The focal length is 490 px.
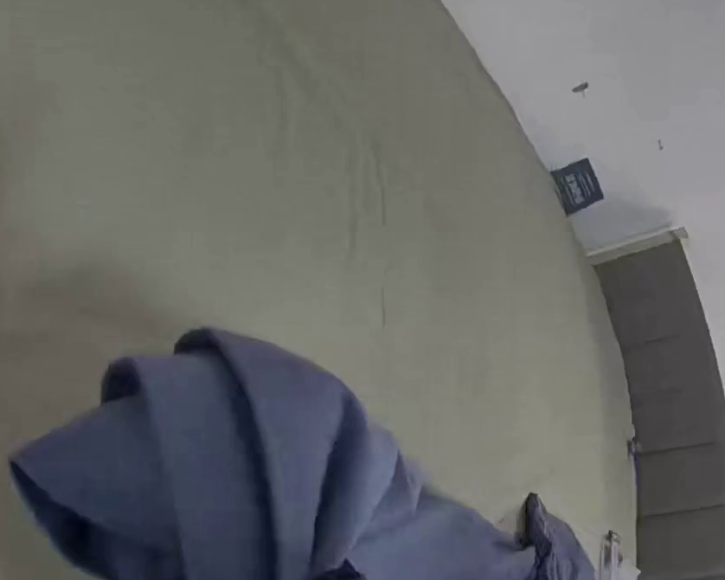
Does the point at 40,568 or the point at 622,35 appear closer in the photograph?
the point at 40,568

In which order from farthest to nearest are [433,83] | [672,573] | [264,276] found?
[672,573]
[433,83]
[264,276]

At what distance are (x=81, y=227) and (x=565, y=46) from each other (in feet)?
3.839

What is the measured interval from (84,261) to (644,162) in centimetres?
146.8

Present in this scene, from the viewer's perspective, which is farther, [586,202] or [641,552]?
[586,202]

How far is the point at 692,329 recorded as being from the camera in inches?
46.17

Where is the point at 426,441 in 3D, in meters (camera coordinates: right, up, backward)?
(0.046, -0.103, -0.328)

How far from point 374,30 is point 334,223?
1.094ft

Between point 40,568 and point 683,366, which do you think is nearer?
point 40,568

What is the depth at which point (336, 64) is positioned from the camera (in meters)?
0.404

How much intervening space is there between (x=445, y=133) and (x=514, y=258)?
0.191 m

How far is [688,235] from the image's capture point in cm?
135.0

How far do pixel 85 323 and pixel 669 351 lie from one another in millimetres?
1393

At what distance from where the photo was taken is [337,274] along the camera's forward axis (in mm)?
302

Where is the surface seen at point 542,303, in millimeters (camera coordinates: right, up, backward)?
(276, -16, -724)

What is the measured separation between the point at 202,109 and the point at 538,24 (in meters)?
1.014

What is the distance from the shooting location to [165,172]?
214mm

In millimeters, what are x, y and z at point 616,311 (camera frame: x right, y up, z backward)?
(752, -45, -1342)

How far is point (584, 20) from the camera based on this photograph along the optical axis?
3.133ft

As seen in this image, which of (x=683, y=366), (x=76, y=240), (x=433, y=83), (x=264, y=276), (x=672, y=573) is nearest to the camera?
(x=76, y=240)

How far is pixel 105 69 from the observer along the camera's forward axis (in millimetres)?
201

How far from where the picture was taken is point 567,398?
2.247 feet

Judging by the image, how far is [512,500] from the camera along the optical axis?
0.426m
